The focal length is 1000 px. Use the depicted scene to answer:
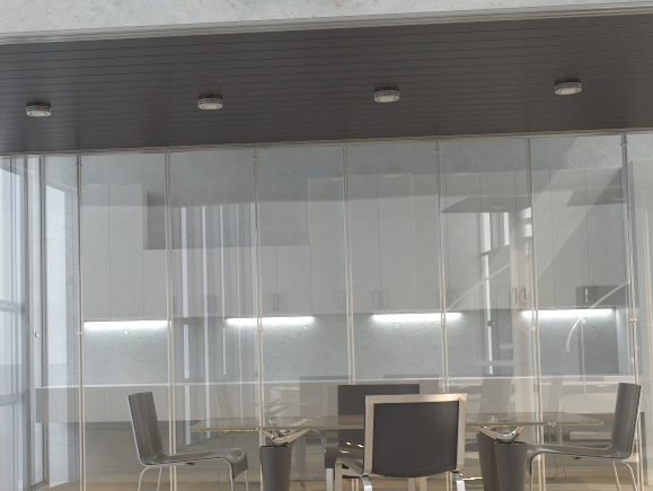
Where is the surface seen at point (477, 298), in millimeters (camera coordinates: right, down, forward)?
(1087, 387, 7355)

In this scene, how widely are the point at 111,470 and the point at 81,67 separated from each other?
3221 mm

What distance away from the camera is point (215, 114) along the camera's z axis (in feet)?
21.3

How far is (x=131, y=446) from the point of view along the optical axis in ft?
23.7

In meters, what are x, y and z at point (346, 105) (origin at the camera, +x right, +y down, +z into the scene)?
(0.12, -0.88, 6.40)

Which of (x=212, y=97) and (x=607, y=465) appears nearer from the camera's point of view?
(x=212, y=97)

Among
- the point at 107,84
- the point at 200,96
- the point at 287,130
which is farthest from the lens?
the point at 287,130

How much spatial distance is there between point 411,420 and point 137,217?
3168 mm

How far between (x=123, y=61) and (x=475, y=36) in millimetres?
1810

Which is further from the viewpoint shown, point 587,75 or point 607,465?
point 607,465

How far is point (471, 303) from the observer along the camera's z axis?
7.35m

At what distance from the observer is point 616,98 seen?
6543 millimetres

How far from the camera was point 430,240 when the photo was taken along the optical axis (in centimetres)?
738

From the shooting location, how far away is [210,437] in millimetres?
7238

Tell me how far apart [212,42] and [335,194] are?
2610 mm

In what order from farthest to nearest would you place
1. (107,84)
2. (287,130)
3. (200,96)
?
(287,130)
(200,96)
(107,84)

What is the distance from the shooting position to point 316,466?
7.22 m

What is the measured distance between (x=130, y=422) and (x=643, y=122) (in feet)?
13.9

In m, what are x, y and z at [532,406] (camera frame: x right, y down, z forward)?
(1.48, 1.16, 7.31)

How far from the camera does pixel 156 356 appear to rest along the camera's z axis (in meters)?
7.31

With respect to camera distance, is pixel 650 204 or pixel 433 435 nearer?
pixel 433 435

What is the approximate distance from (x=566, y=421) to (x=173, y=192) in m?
3.40

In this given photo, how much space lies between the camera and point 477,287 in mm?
7367
